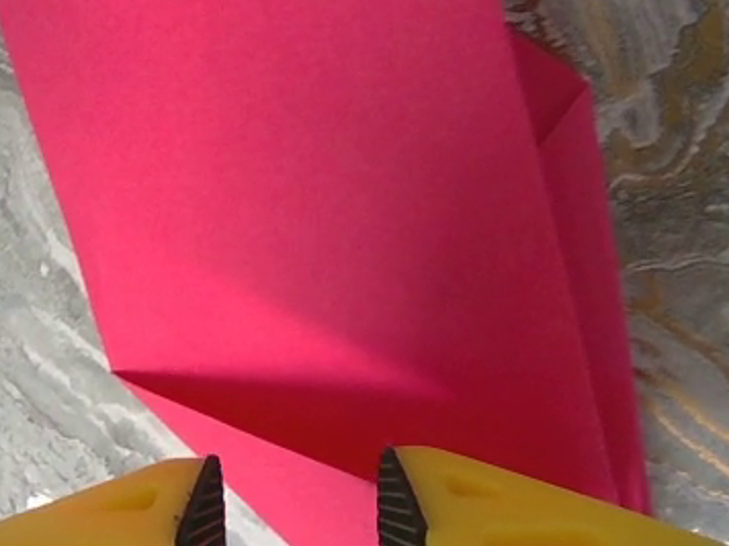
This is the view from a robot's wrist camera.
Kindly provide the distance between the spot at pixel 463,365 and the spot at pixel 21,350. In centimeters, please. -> 10.4 cm
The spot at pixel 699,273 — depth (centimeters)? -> 11.3 cm
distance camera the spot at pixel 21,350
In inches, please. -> 6.5 in
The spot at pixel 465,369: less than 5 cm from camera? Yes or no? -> No
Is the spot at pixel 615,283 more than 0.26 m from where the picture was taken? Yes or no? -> No
